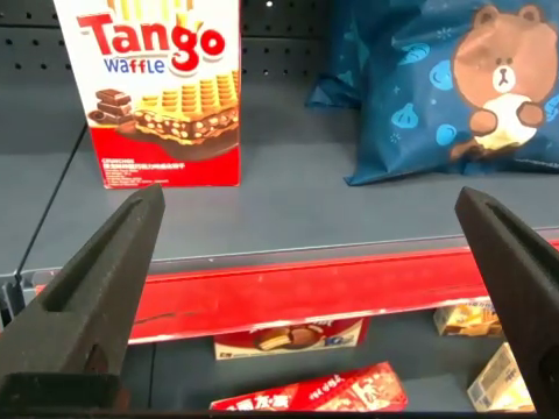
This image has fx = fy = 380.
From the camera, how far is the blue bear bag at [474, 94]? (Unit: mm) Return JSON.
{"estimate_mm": 259}
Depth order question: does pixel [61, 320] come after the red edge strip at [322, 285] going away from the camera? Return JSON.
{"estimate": false}
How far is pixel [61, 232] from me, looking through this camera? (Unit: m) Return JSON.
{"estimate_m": 0.234}
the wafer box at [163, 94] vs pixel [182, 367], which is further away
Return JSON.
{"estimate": "pixel [182, 367]"}
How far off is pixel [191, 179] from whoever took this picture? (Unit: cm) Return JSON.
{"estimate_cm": 27.2}
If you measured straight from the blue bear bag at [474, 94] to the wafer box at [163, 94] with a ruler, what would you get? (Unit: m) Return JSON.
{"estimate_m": 0.210}
